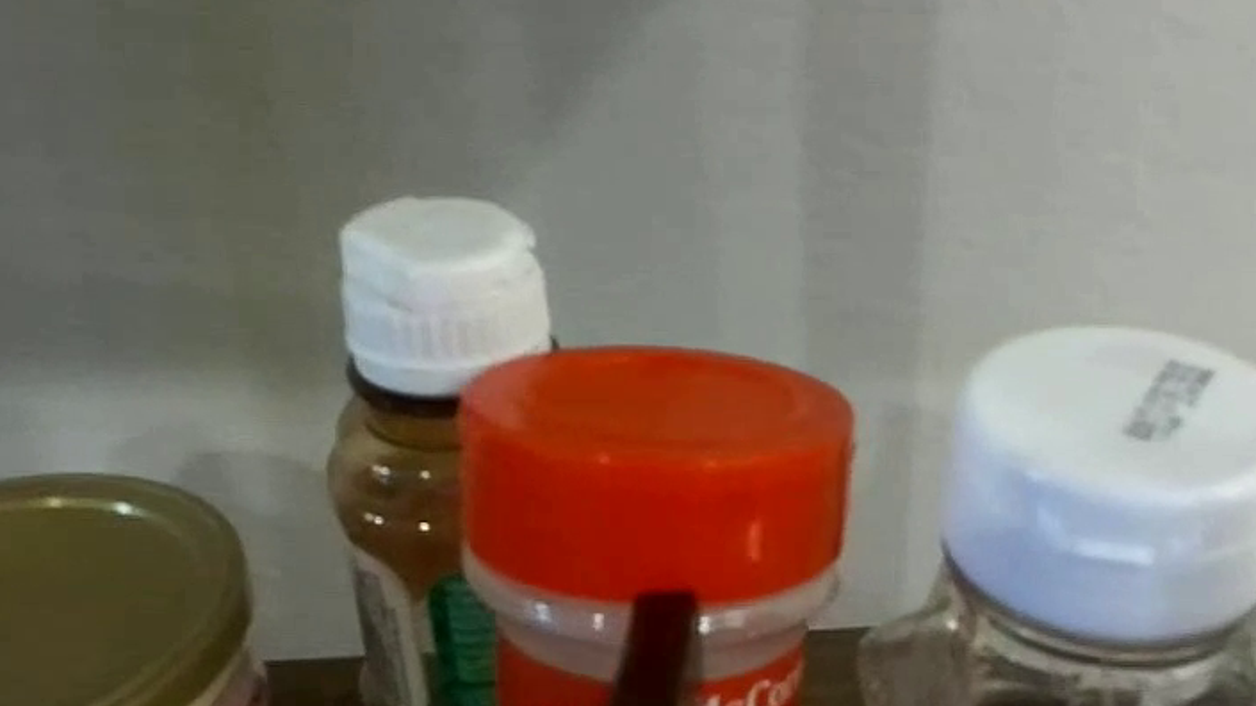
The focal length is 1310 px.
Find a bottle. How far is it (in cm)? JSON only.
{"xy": [1073, 689], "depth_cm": 14.9}
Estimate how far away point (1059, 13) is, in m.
0.37
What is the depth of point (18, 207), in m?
0.37
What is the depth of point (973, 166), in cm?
39.4
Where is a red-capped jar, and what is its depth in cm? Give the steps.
Location: (654, 457)
Edge pixels: (464, 563), (830, 596)
Size in pixels = sqrt((830 - 464)**2 + (596 - 563)**2) = 367 px
True size ~ 4.5 cm
Depth = focal length * true size / size in pixels = 1310 * 4.5 / 367 = 16.1 cm
